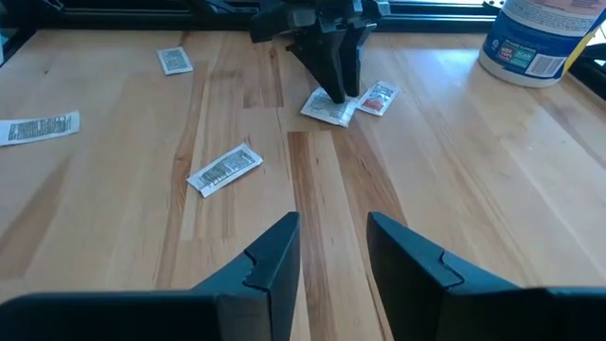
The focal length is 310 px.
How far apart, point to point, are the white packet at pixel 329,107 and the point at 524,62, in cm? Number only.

25.3

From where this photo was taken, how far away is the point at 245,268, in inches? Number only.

2.6

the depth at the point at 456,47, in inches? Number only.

17.8

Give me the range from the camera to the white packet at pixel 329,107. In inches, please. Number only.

13.2

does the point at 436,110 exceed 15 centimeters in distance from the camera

Yep

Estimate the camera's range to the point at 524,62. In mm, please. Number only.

373

